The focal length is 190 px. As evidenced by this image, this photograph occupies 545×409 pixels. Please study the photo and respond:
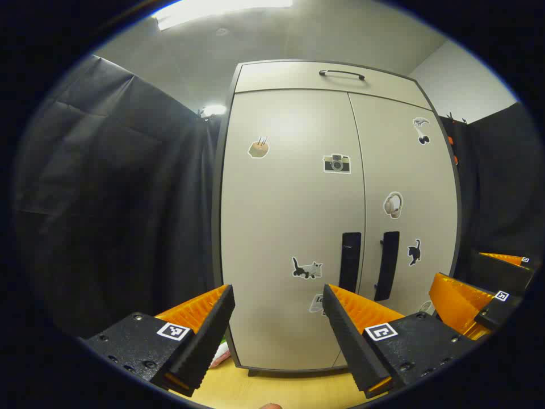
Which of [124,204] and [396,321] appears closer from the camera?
[396,321]

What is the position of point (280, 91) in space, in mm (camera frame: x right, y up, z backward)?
(14, 272, -317)

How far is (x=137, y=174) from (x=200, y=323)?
0.73m

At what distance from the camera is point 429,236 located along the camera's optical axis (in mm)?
268

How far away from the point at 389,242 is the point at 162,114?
1.02m

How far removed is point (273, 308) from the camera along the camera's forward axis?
0.28 m

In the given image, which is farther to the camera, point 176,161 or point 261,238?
point 176,161

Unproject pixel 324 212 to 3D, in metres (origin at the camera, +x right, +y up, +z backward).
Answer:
(0.084, -0.015, -0.286)

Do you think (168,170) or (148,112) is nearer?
(148,112)

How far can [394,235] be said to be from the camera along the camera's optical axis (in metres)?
0.28

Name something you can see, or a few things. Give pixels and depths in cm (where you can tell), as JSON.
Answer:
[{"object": "light wooden floor", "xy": [268, 386]}, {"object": "dark bar handle", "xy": [341, 72]}, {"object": "pale double-door shoe cabinet", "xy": [285, 216], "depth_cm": 29.1}]

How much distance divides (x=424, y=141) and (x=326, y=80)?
10.83 inches

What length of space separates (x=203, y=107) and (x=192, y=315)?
1.39 meters

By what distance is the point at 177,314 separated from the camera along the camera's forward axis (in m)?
0.08

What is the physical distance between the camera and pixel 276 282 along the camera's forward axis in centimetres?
28.7

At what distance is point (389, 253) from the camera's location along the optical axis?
27.3 cm

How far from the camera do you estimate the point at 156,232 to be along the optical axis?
68.5 cm

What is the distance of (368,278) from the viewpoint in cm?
27.7
